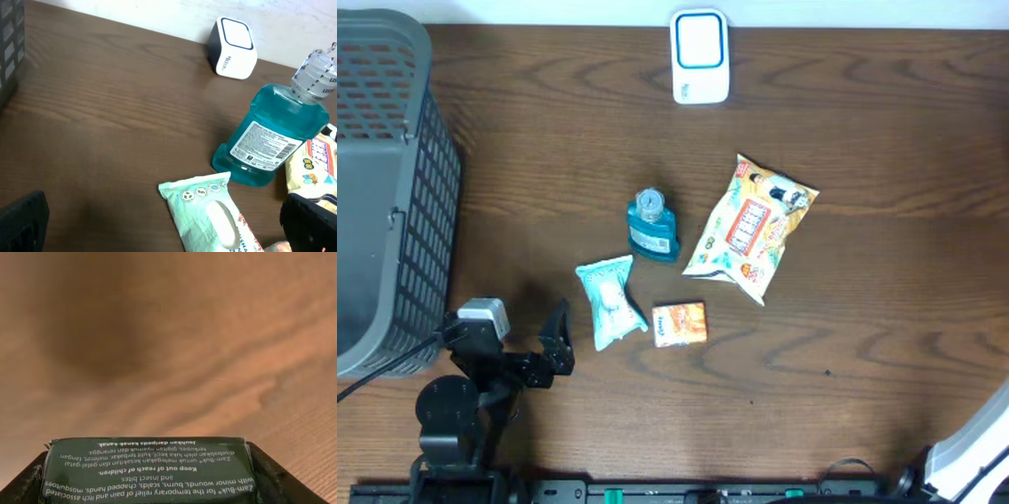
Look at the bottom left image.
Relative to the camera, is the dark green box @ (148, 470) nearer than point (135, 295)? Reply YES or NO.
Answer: YES
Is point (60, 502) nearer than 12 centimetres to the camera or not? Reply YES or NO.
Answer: YES
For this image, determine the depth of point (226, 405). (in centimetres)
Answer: 21.1 centimetres
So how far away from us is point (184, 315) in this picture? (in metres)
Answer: 0.199 metres
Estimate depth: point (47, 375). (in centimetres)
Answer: 16.8 centimetres
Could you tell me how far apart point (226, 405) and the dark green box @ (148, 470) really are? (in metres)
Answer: 0.148 metres
